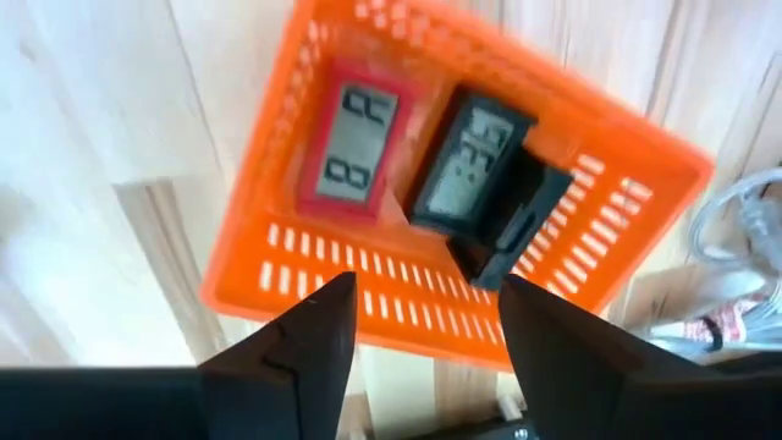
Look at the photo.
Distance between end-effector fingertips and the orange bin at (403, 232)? Around 3.3 in.
